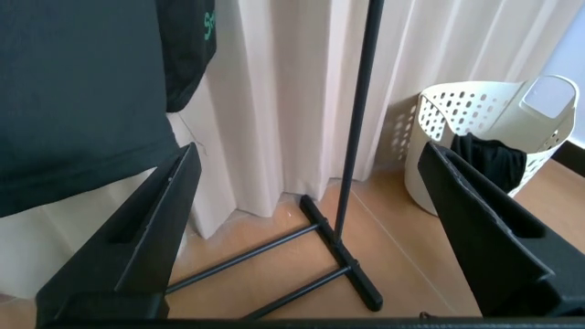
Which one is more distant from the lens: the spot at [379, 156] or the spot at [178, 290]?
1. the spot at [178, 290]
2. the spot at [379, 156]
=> 2
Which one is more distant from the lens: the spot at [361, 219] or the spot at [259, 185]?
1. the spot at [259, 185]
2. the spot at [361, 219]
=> 2
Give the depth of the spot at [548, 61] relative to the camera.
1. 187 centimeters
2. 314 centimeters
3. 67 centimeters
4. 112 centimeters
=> 4
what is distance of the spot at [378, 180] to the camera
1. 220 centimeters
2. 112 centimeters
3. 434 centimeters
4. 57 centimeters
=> 2
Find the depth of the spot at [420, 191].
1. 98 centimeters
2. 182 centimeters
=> 1
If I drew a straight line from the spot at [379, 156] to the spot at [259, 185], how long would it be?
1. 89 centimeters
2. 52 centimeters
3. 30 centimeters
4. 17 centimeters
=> 2
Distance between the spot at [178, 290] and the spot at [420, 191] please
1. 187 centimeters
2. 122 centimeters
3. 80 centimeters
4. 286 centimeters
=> 3
